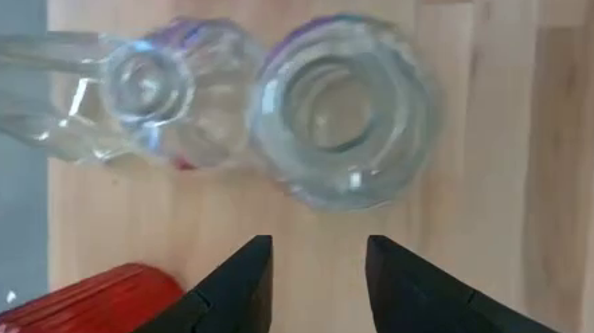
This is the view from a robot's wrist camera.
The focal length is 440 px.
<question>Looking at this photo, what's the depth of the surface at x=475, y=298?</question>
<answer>0.072 m</answer>
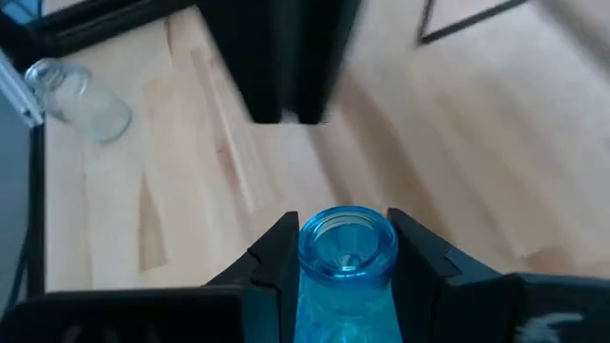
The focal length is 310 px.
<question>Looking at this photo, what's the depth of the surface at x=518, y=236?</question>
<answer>0.274 m</answer>
